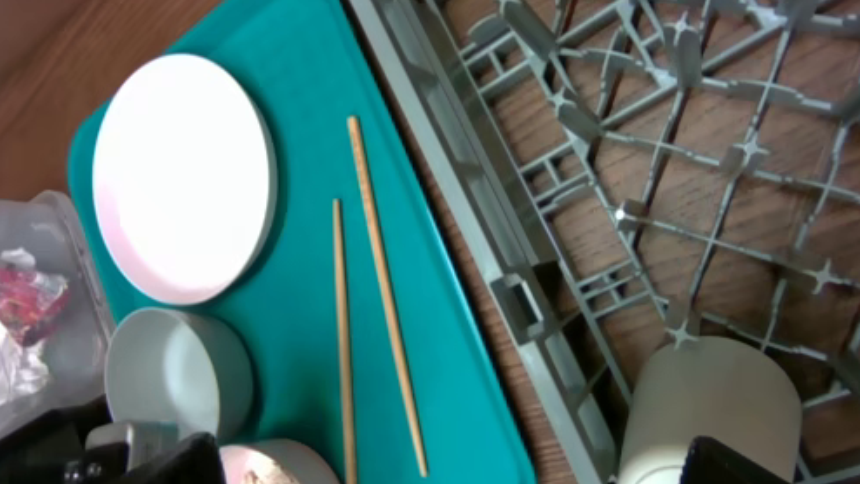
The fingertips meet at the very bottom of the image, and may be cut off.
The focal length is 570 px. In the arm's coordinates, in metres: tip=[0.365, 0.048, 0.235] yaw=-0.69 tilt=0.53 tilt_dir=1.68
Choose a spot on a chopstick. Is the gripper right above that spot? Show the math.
Chopstick: pixel (356, 127)
Where the gripper would land: (613, 297)
Offset right in the image ≈ -0.168 m
Offset up in the image ≈ 0.101 m
Image right, in the arm's axes = (cos(yaw), sin(yaw)) = (cos(-0.69), sin(-0.69)) = (0.771, -0.637)
Image up, in the arm's axes = (-sin(yaw), cos(yaw)) = (0.637, 0.771)
Move = offset right * image right + offset up * image up = -0.168 * (0.771, -0.637) + 0.101 * (0.637, 0.771) = (-0.065, 0.185) m
Target = tip + move = (0.365, 0.048) + (-0.065, 0.185) = (0.300, 0.233) m
Length of the move = sqrt((-0.065)^2 + 0.185^2) = 0.196 m
Lined up (within 0.02 m)? 0.196 >= 0.02, so no
